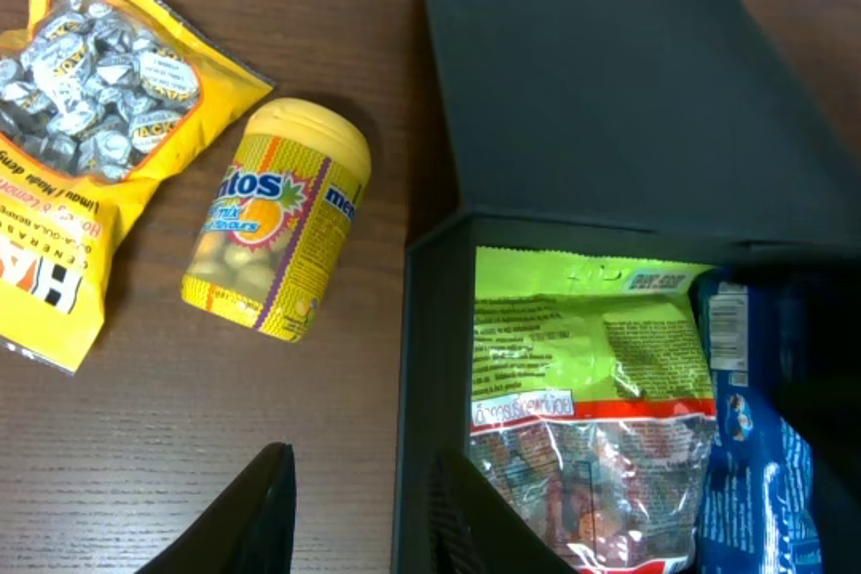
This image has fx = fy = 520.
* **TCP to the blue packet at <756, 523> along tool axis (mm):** 89
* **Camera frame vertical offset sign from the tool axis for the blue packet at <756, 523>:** down
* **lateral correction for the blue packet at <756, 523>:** right
